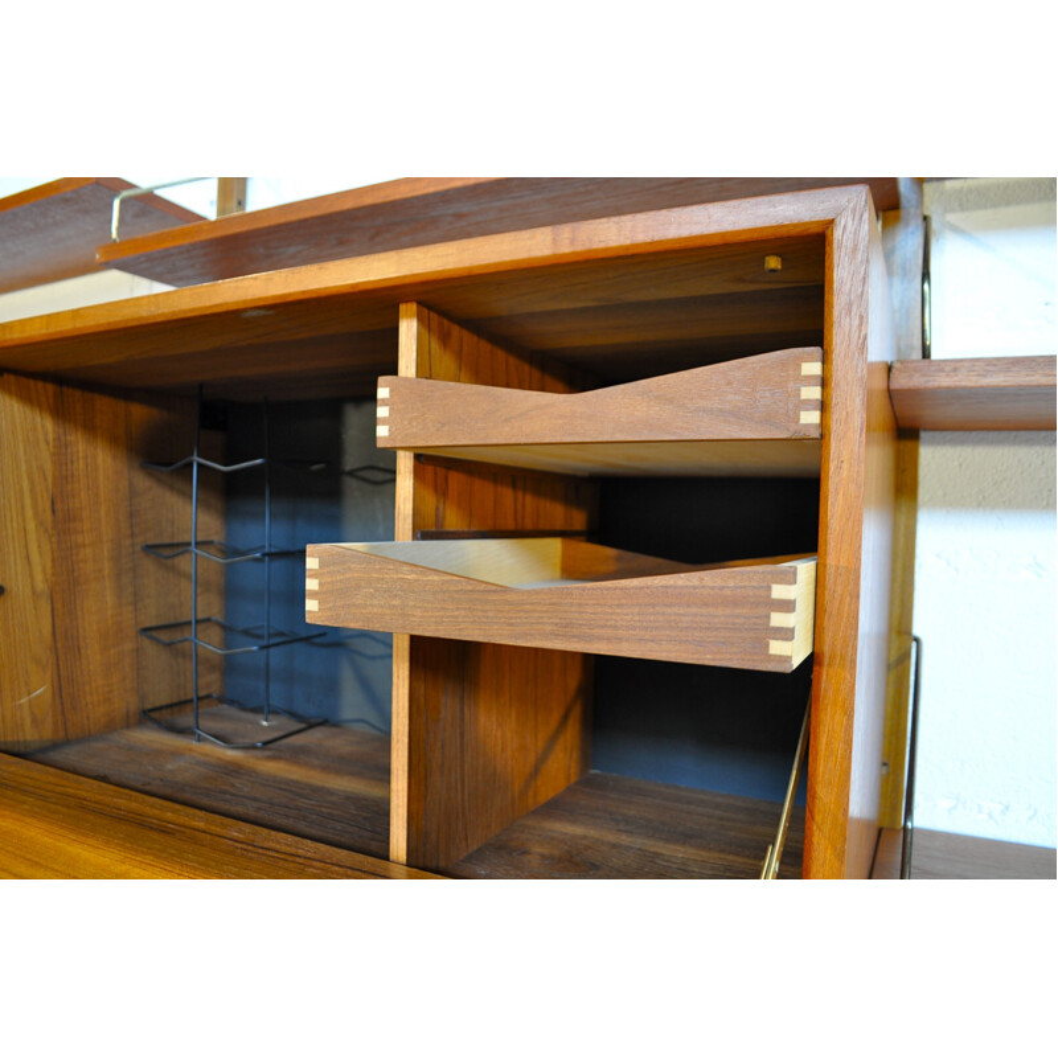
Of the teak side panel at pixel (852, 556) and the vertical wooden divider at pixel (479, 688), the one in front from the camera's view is the teak side panel.
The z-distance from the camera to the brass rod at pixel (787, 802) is 67.1 centimetres.
